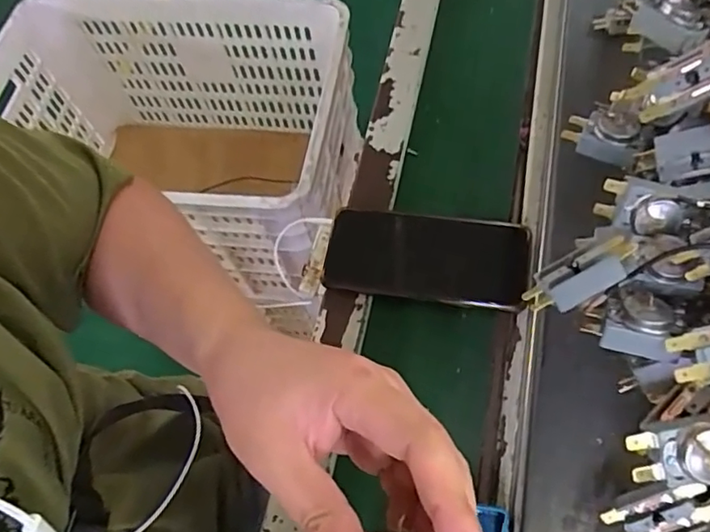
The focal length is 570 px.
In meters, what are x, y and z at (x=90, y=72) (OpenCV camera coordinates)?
(-0.442, -0.323, 0.959)

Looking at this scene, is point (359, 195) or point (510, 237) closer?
point (510, 237)

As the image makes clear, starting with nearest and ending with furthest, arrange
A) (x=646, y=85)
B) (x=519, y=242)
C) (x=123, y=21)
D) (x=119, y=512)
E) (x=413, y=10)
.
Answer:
(x=646, y=85) → (x=119, y=512) → (x=519, y=242) → (x=413, y=10) → (x=123, y=21)

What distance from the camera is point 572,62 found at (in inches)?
20.91

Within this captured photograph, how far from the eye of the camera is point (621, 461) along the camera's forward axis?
364 mm

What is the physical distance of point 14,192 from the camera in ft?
0.98

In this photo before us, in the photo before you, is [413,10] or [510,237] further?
[413,10]

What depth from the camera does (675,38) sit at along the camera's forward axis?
0.35 meters

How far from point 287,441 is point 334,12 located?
2.283ft

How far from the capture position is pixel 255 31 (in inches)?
33.21

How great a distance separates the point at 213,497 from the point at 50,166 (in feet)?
0.92

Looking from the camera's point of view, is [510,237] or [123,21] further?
[123,21]

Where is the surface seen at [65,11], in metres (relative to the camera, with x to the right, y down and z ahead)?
(-0.430, -0.378, 0.854)

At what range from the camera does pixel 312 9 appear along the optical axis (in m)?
0.79

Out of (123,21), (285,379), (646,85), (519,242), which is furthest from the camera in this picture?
(123,21)

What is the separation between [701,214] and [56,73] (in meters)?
0.98

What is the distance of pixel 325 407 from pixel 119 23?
84.8 centimetres

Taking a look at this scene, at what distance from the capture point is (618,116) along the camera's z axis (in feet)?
1.17

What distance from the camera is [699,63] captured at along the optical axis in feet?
1.01

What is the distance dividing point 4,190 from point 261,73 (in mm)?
683

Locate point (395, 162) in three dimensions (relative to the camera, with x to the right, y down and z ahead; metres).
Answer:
(0.036, -0.093, 0.517)

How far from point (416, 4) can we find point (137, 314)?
17.23 inches

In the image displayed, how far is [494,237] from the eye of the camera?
46.1 cm
